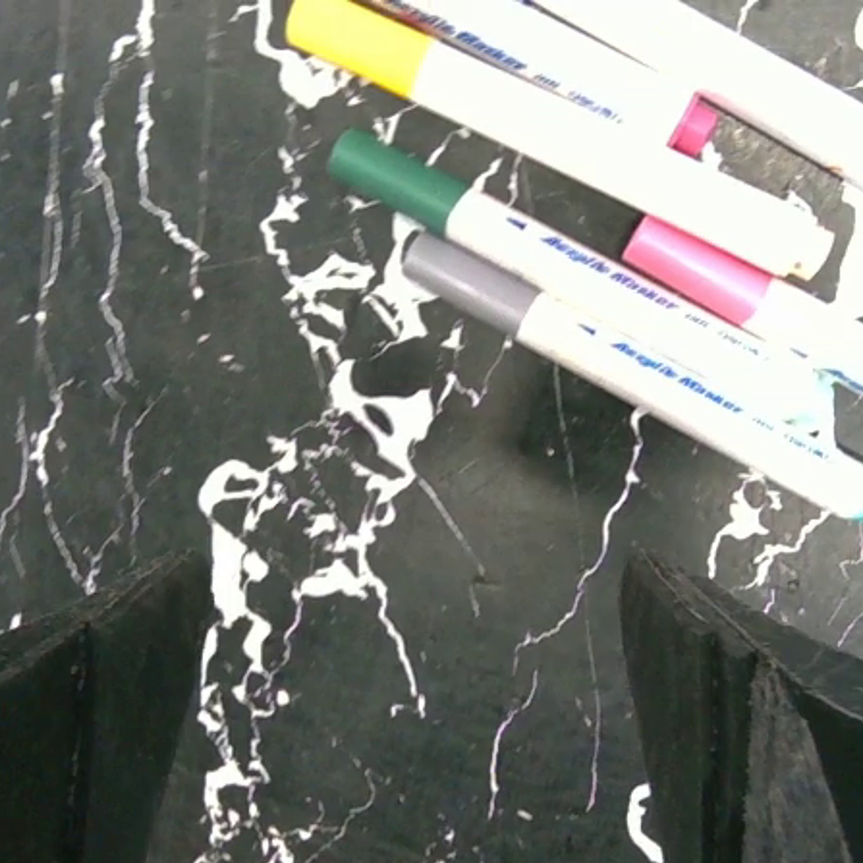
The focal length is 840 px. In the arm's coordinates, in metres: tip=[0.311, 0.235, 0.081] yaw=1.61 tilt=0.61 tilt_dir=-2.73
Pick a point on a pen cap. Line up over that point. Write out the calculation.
Pen cap: at (387, 174)
Going straight down, the gripper lands at: (485, 460)
Error right in the picture ~ -0.020 m
Error up in the picture ~ 0.068 m
Picture right, in the arm's axes = (cos(yaw), sin(yaw)) = (cos(1.61), sin(1.61)) = (-0.039, 0.999)
Picture up, in the arm's axes = (-sin(yaw), cos(yaw)) = (-0.999, -0.039)
Move = error right * picture right + error up * picture up = -0.020 * (-0.039, 0.999) + 0.068 * (-0.999, -0.039) = (-0.067, -0.023) m
Goal = tip + move = (0.311, 0.235) + (-0.067, -0.023) = (0.244, 0.212) m
Distance to move = sqrt((-0.067)**2 + (-0.023)**2) = 0.071 m
Lined up before moving (within 0.02 m)? 0.071 >= 0.02, so no
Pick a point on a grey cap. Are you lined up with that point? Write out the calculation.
Grey cap: at (495, 298)
Going straight down, the gripper lands at: (485, 460)
Error right in the picture ~ 0.004 m
Error up in the picture ~ 0.042 m
Picture right, in the arm's axes = (cos(yaw), sin(yaw)) = (cos(1.61), sin(1.61)) = (-0.039, 0.999)
Picture up, in the arm's axes = (-sin(yaw), cos(yaw)) = (-0.999, -0.039)
Move = error right * picture right + error up * picture up = 0.004 * (-0.039, 0.999) + 0.042 * (-0.999, -0.039) = (-0.042, 0.002) m
Goal = tip + move = (0.311, 0.235) + (-0.042, 0.002) = (0.269, 0.237) m
Distance to move = sqrt((-0.042)**2 + 0.002**2) = 0.042 m
Lined up (within 0.02 m)? 0.042 >= 0.02, so no
